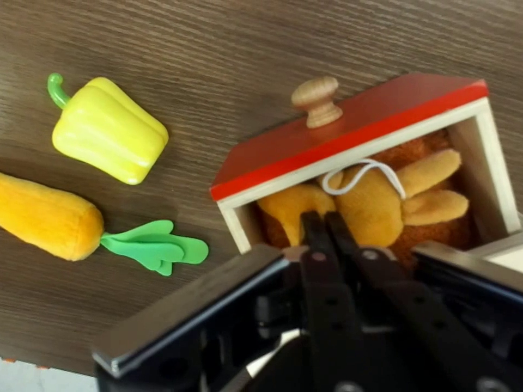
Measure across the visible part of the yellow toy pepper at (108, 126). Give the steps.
Real size: about 6.8 cm
Edge pixels: (53, 101), (161, 151)
Size in the image = sqrt((161 - 53)^2 + (151 - 101)^2) = 119 px
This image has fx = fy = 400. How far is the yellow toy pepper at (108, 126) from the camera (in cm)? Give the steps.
Distance from the camera = focal length * real size / size in the image = 400 * 6.8 / 119 = 22.9 cm
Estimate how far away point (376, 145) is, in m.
0.161
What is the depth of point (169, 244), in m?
0.290
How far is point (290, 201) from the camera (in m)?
0.179
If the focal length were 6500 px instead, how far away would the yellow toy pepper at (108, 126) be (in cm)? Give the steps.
Distance from the camera = focal length * real size / size in the image = 6500 * 6.8 / 119 = 371.4 cm
